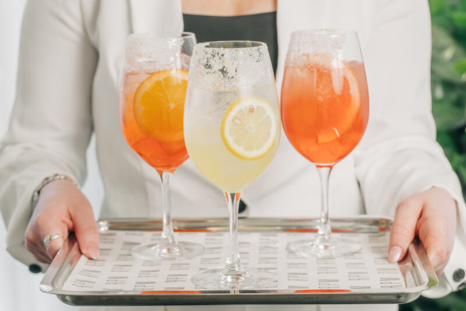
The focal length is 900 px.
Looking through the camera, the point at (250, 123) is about 29.9 inches away.
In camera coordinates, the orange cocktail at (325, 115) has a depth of 34.0 inches.
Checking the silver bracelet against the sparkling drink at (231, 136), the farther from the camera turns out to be the silver bracelet.
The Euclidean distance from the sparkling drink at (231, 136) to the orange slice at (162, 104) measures 4.7 inches.
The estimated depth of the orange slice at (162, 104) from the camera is 33.5 inches.
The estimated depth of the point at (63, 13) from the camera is 42.6 inches.
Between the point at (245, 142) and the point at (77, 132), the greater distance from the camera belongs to the point at (77, 132).
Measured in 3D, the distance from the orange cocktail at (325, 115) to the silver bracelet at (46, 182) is 12.7 inches.
